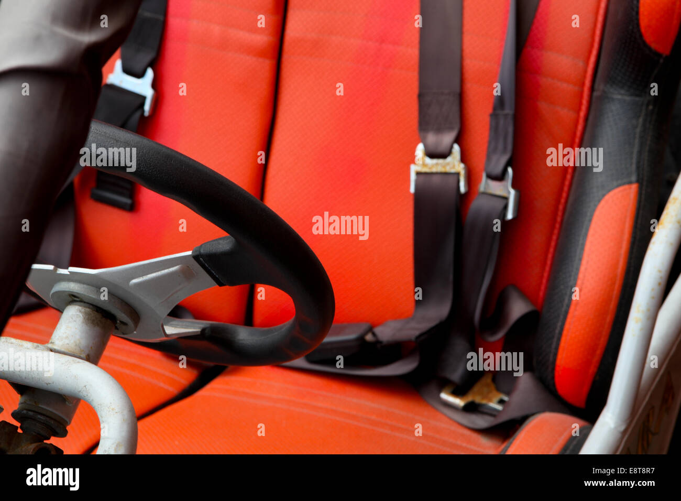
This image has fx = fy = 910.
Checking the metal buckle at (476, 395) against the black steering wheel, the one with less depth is the black steering wheel.
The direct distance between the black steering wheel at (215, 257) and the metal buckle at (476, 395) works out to 0.44 m.
